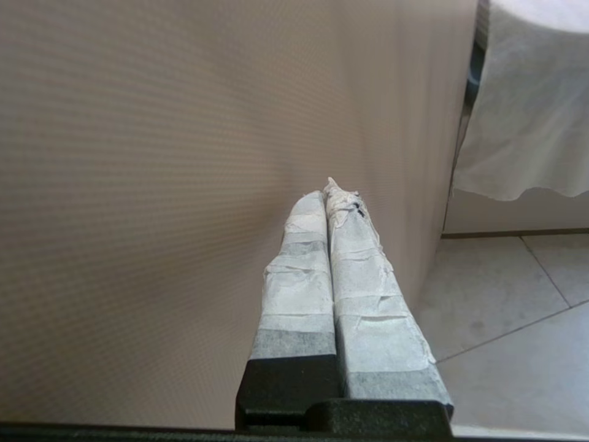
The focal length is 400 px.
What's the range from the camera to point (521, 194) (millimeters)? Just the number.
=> 626
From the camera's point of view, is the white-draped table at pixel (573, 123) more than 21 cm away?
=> Yes
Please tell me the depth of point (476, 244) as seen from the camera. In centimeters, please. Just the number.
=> 82.7
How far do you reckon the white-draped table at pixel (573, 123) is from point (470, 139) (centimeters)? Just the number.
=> 11.6
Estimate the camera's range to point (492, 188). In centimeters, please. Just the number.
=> 60.3
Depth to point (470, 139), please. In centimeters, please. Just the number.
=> 50.7
